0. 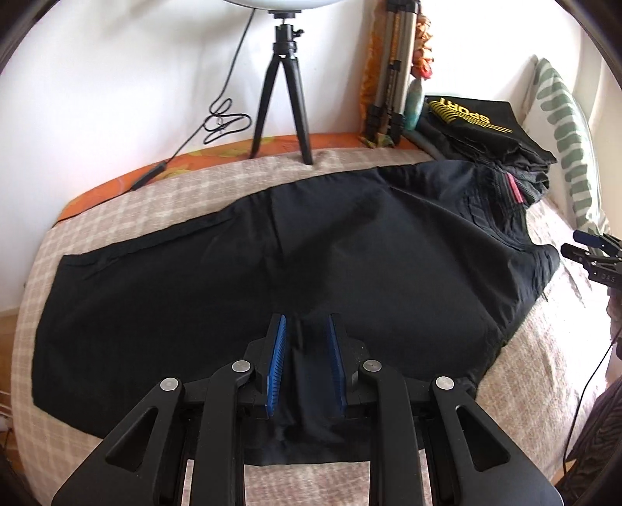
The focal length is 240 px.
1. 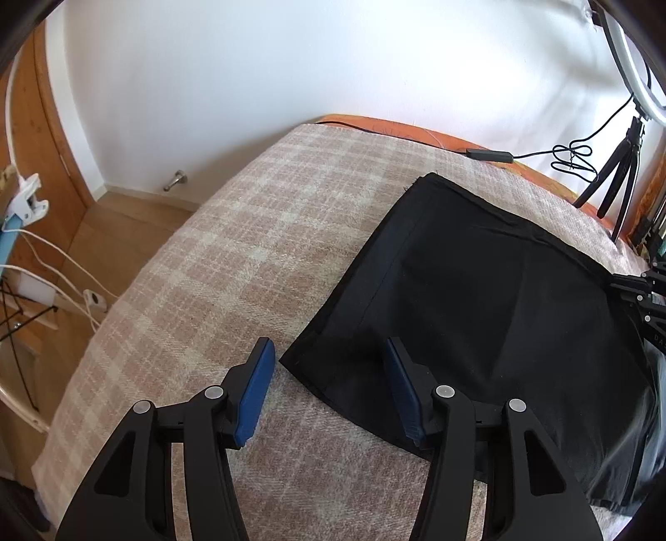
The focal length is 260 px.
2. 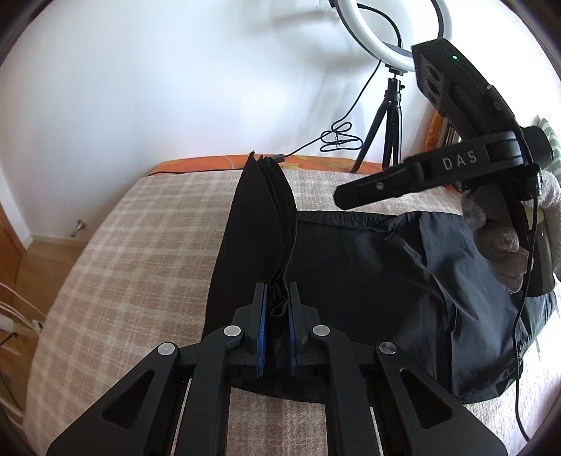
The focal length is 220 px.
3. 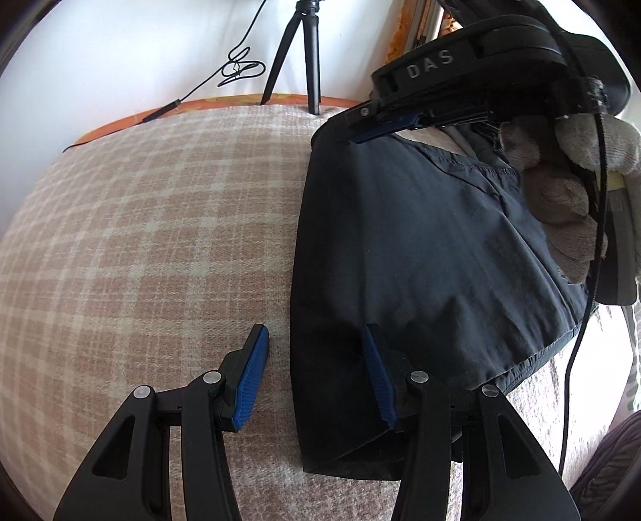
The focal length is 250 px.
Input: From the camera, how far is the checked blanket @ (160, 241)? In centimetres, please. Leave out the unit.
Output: 15.1
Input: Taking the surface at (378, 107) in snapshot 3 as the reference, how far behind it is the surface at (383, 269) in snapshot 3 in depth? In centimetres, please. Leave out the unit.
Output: 3.1
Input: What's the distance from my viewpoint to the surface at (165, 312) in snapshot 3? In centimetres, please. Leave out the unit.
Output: 12.4
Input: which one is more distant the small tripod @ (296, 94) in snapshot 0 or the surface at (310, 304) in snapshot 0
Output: small tripod @ (296, 94) in snapshot 0
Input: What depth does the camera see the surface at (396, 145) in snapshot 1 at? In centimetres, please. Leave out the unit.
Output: 28.5
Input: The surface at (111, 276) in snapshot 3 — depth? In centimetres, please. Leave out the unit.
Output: 13.0
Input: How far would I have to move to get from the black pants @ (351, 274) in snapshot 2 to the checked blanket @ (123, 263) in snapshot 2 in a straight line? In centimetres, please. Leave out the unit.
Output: 26.8
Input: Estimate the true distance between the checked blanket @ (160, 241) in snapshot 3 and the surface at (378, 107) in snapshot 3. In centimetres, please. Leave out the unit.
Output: 16.7
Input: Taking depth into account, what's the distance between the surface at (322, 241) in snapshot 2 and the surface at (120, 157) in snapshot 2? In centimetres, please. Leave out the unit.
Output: 58.5
